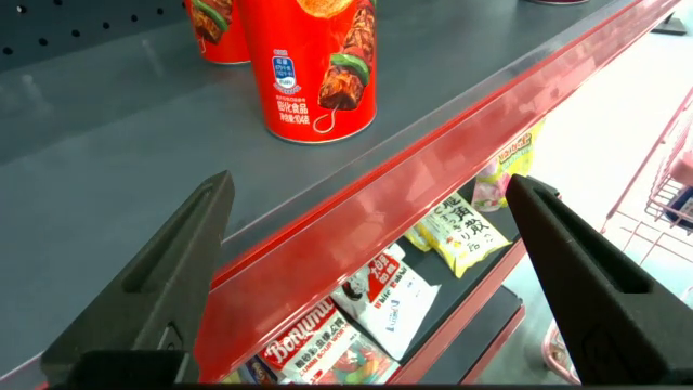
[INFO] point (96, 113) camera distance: 9.2 in
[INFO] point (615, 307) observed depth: 3.0 in
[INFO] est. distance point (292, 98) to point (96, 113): 6.0 in
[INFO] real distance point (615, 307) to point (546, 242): 1.2 in
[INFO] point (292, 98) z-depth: 7.0 in
